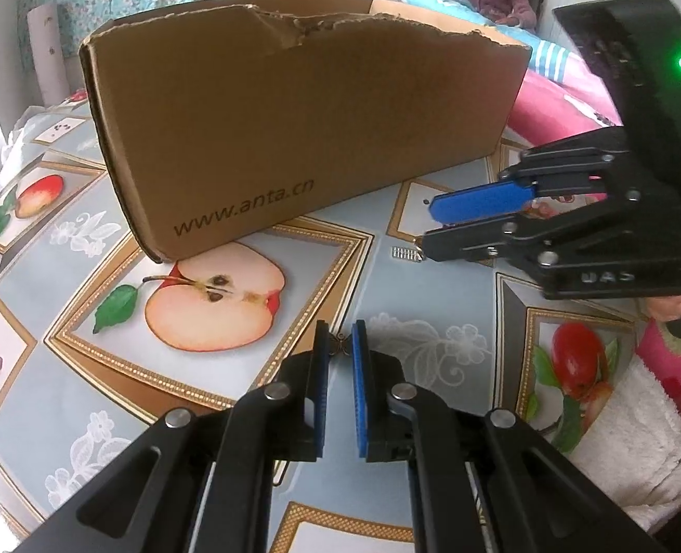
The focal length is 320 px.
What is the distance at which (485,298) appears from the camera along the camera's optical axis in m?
0.16

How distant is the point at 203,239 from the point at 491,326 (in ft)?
0.50

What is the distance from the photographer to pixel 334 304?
0.485 feet

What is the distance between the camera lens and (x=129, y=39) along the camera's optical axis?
0.06 m

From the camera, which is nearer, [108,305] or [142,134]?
[142,134]

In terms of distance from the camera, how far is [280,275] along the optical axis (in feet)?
0.51

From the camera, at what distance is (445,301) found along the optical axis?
0.512ft

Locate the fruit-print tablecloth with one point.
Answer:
(79,390)

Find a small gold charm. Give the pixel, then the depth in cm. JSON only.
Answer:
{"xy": [341, 344], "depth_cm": 13.6}

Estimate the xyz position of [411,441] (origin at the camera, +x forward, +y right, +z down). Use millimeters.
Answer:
(70, 17, 41)

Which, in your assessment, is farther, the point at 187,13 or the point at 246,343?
the point at 246,343

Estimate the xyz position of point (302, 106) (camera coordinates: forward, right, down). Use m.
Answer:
(0.125, -0.017, -0.074)

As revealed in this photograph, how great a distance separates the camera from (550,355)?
139 millimetres

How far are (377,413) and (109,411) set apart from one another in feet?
0.36

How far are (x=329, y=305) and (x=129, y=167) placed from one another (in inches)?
4.18

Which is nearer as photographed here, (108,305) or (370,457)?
(370,457)

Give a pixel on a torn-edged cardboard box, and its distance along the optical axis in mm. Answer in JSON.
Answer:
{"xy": [308, 130], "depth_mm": 137}

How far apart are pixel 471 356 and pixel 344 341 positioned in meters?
0.06

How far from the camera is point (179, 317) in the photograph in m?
0.13

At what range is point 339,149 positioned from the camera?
15.8cm
